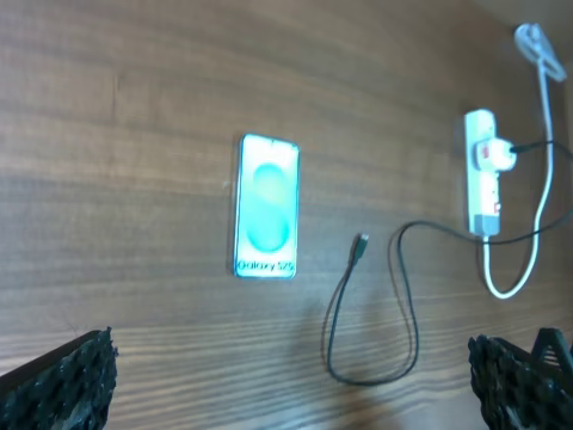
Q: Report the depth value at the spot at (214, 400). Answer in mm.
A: Around 363 mm.
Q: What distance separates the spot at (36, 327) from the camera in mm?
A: Around 295 mm.
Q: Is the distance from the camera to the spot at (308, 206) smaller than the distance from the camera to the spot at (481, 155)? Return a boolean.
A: True
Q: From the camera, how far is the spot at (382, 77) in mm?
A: Around 529 mm.
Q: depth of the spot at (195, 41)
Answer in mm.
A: Around 385 mm.
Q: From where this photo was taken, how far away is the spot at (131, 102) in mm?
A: Around 347 mm.
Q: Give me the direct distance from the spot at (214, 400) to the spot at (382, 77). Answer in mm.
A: Around 448 mm.
